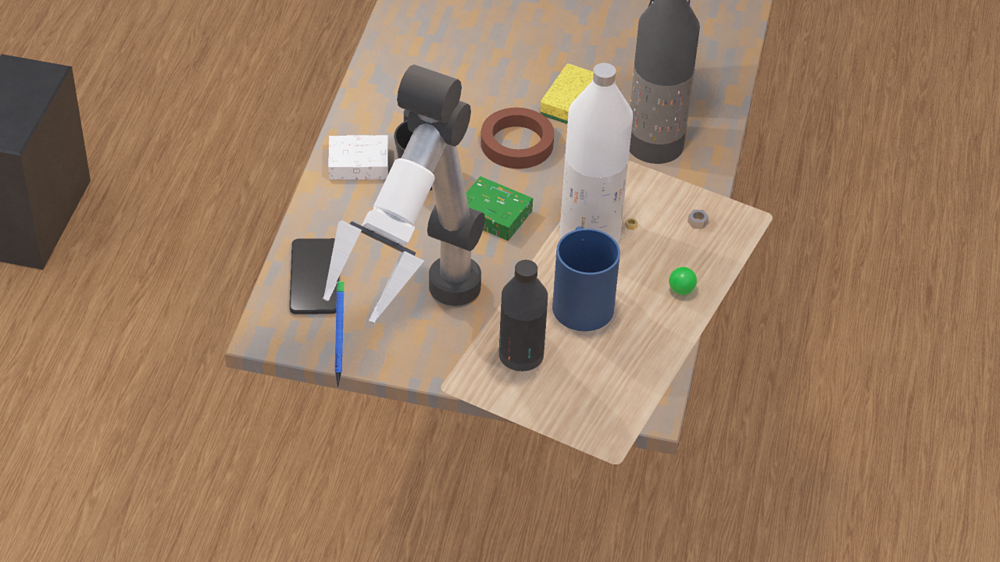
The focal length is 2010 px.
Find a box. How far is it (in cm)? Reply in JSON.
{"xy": [499, 207], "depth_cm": 290.3}
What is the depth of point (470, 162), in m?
3.006
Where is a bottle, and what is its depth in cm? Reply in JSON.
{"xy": [597, 157], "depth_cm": 274.1}
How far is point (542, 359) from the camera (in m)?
2.740
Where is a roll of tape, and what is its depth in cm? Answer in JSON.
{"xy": [517, 155], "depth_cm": 298.4}
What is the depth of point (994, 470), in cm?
364.9
